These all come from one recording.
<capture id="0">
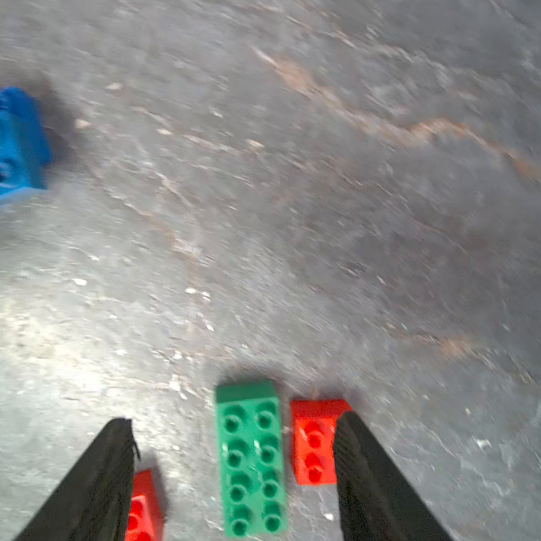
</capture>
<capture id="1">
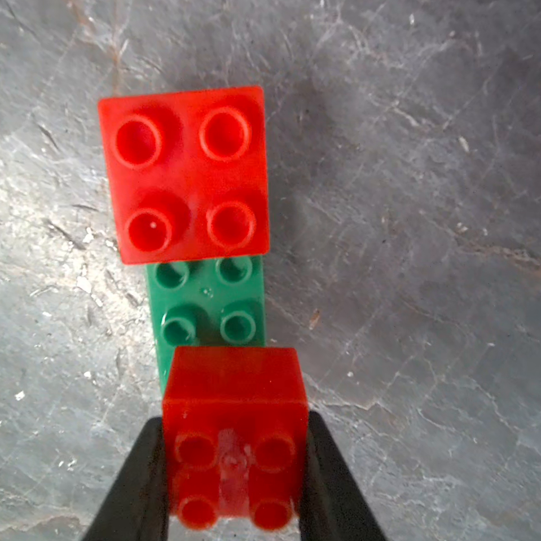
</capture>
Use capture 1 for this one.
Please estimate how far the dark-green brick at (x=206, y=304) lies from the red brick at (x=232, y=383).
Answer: 21 mm
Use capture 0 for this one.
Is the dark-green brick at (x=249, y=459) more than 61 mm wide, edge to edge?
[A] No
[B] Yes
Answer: [A] No
